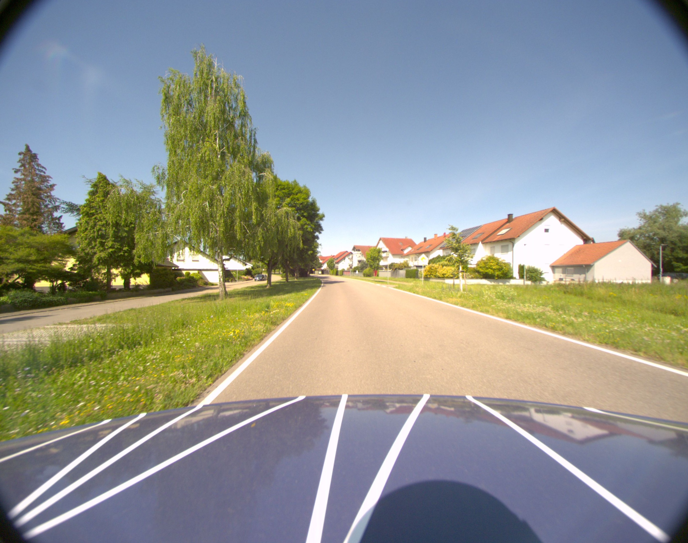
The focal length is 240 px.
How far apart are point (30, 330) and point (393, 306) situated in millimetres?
16175

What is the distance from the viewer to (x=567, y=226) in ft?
113

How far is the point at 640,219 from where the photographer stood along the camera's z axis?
159 ft

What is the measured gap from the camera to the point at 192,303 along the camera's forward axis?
16.7 meters

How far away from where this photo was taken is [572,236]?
34718 mm

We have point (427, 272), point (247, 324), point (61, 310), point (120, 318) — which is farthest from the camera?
point (427, 272)

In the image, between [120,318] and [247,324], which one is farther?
[120,318]

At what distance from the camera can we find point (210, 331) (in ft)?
21.4

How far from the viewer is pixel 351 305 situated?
11758mm

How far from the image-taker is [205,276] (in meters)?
45.9

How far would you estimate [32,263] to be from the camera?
18.1 m

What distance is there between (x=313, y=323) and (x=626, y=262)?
135ft

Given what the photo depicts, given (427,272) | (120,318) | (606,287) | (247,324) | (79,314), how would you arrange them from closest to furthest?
(247,324), (120,318), (79,314), (606,287), (427,272)

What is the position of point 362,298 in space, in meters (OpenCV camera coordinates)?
(1.05, 1.47, 14.57)

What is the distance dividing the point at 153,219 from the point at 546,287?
34976mm

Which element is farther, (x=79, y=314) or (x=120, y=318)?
(x=79, y=314)

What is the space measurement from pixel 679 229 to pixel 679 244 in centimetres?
964

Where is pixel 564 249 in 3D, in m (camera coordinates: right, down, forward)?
(31.38, -3.49, 34.58)

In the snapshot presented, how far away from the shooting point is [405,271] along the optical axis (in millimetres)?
43007

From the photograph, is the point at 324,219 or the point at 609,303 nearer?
the point at 609,303

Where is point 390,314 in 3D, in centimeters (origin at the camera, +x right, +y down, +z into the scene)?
(174, 153, 923)

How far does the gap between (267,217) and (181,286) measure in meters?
21.7

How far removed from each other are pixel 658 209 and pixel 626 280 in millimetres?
40158
